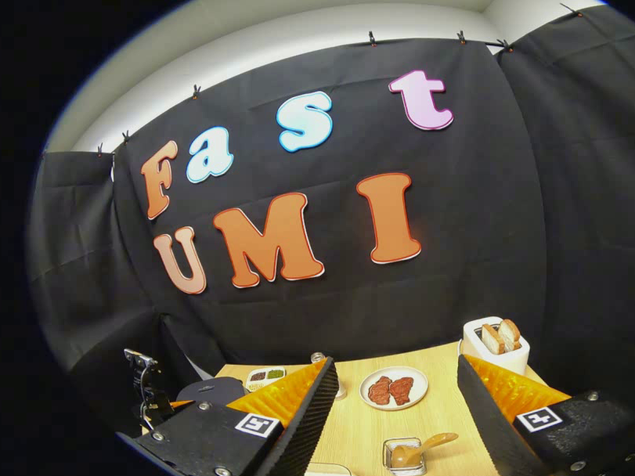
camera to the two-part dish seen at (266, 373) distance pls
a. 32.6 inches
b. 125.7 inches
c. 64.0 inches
a.
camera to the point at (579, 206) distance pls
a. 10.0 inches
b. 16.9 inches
b.
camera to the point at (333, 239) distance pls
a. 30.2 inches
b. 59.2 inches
a.
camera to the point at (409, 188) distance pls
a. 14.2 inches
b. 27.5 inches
b.
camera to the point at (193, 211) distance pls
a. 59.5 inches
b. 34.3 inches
b.
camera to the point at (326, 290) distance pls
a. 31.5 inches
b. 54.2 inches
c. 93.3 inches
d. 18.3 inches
a.
